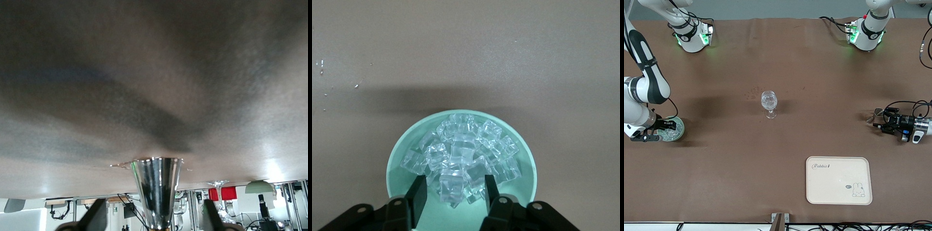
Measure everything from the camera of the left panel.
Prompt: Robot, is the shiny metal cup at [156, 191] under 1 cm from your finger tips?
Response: no

